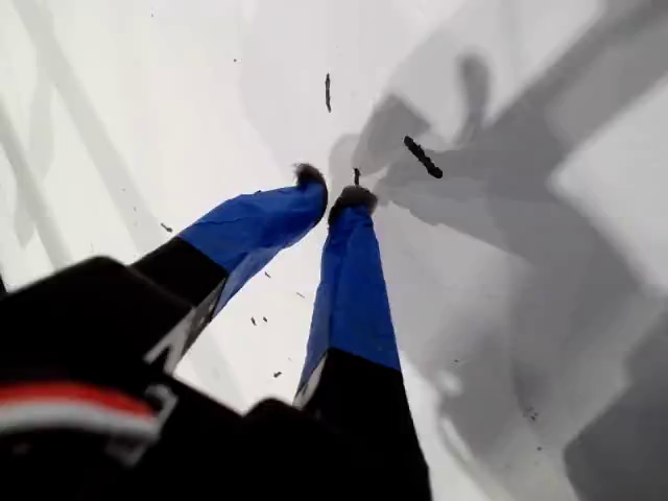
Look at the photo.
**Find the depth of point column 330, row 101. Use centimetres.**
17.3 centimetres

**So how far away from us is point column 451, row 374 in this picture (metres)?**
0.170 metres

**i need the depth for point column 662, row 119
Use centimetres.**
11.2 centimetres

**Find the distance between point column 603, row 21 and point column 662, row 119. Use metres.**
0.025 metres

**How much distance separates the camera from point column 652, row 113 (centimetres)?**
11.3 centimetres

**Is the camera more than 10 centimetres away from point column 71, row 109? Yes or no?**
yes

